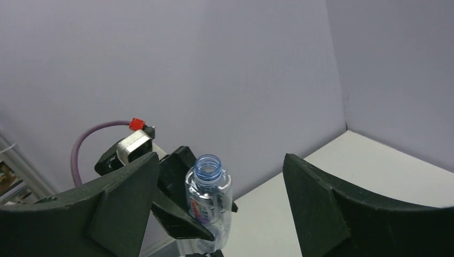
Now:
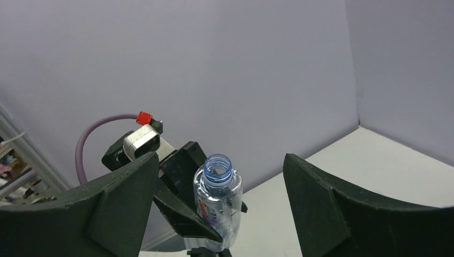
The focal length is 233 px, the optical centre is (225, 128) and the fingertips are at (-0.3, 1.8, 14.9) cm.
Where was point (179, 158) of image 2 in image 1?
[171, 162]
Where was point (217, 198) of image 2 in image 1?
[207, 196]
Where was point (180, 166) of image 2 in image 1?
[172, 170]
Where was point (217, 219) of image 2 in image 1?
[209, 218]
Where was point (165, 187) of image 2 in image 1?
[158, 190]
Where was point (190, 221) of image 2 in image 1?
[182, 222]
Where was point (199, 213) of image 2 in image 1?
[192, 213]
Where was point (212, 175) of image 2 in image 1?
[203, 174]
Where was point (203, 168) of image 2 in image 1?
[194, 169]
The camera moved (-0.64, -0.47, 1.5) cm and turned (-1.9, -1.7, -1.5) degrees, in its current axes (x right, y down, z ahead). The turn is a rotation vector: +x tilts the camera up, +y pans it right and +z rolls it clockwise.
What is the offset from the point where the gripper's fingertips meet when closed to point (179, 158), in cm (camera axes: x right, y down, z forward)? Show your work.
Same point in image 1: (171, 162)
Lens distortion: small
Without the rotation = (171, 162) rotated by (1.9, 1.7, 1.5) degrees = (178, 153)
Shift in y = 153 - 158 = -5 px, too small to triangulate
Depth ≈ 33.5 cm
Right of the camera = (x - centre x) × depth / focal length = (179 - 225) × 33.5 / 233 = -6.6 cm
Down from the camera = (y - centre y) × depth / focal length = (158 - 128) × 33.5 / 233 = 4.3 cm
Offset = (right, down, depth) - fingertips = (-6.6, 4.3, 33.5) - (-0.3, 1.8, 14.9) = (-6.3, 2.5, 18.6) cm
Between the fingers? no
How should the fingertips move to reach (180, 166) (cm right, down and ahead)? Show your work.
Same point in image 1: (172, 170)
Lens distortion: small
Without the rotation = (172, 170) rotated by (1.9, 1.7, 1.5) degrees = (179, 161)
Shift in y = 161 - 166 = -5 px, too small to triangulate
Depth ≈ 33.5 cm
Right of the camera ≈ -6.4 cm
Down from the camera ≈ 5.6 cm
Offset = (right, down, depth) - fingertips = (-6.4, 5.6, 33.5) - (-0.3, 1.8, 14.9) = (-6.1, 3.8, 18.6) cm
Between the fingers? no
